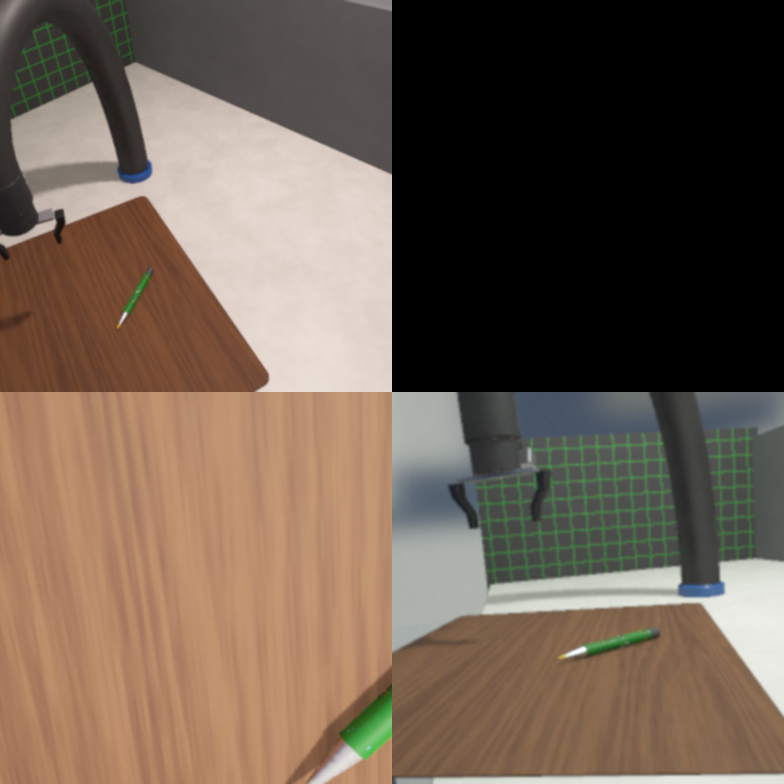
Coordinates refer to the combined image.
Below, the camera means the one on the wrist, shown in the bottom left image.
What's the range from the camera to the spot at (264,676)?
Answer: Depth: 27.6 cm.
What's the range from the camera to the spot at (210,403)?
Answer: Depth: 23.4 cm.
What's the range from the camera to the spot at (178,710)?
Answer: Depth: 27.3 cm.
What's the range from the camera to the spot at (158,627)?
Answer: Depth: 25.9 cm.
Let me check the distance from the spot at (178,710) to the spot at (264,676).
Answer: 3.8 cm or so.
